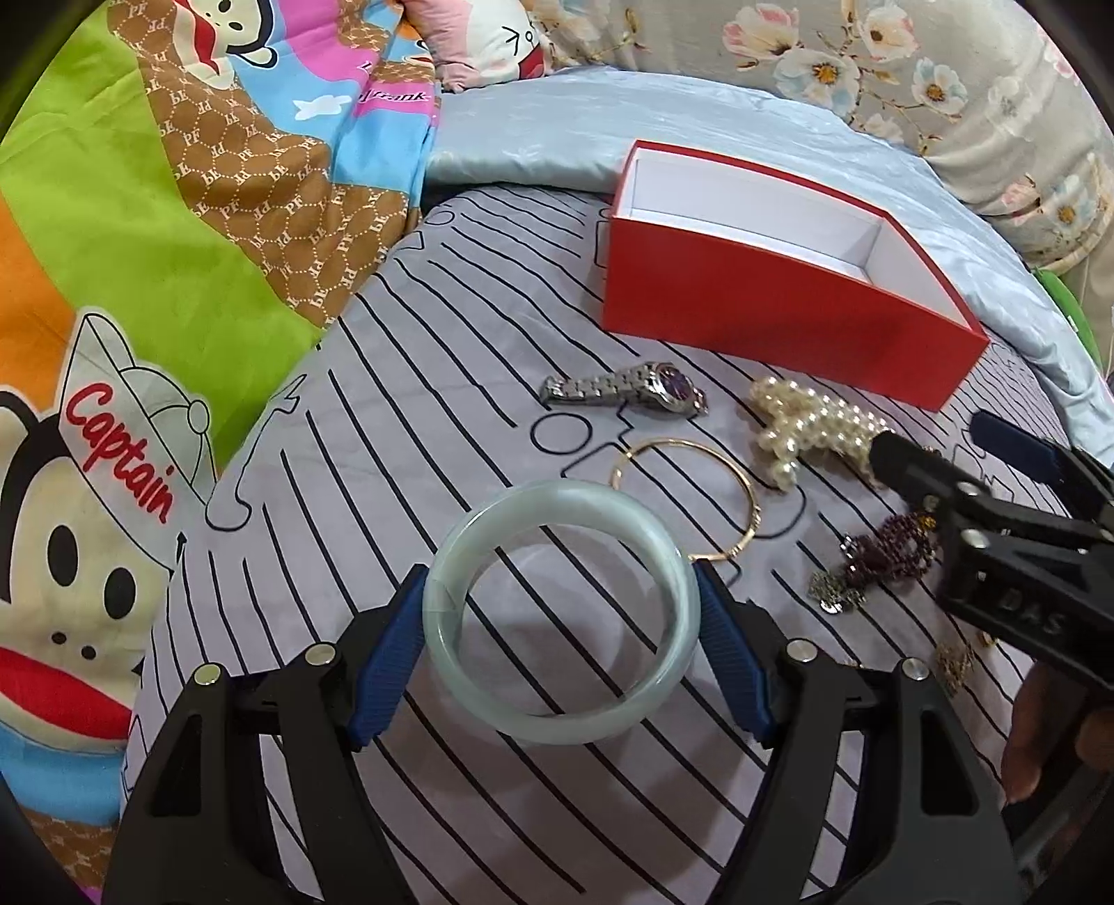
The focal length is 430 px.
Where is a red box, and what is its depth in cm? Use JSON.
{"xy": [744, 259], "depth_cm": 16.4}
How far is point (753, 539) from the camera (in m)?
0.153
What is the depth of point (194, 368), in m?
0.168
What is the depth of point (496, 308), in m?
0.227
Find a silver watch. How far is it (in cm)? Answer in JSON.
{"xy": [655, 384], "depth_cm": 17.8}
